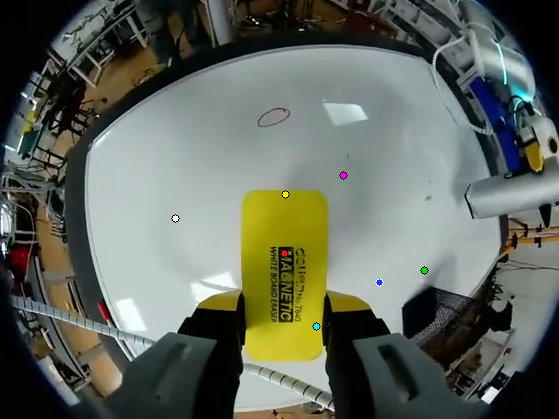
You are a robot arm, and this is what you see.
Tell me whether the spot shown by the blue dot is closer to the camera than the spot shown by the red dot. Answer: no
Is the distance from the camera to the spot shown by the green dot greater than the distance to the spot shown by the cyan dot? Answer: yes
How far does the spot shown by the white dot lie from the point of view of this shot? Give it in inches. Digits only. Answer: 7.9
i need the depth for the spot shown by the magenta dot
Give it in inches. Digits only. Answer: 8.3
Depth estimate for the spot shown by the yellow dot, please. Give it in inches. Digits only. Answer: 4.0
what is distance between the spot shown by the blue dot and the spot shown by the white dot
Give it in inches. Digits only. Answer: 10.7
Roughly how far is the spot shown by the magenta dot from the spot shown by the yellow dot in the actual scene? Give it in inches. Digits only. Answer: 5.4
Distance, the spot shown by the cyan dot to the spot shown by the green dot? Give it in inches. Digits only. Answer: 8.9
